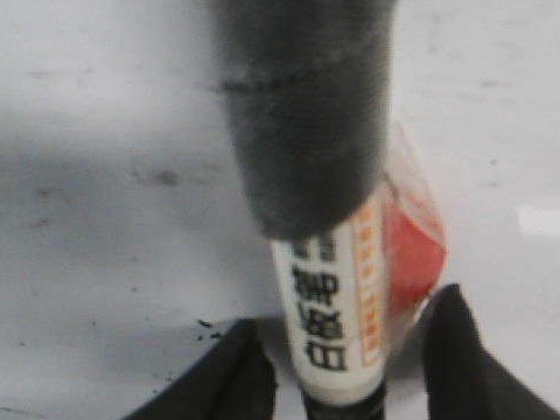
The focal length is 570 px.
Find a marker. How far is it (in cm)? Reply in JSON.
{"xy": [331, 272], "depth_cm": 8.0}
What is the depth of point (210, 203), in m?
0.101
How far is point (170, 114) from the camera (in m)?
0.091
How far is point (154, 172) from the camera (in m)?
0.098
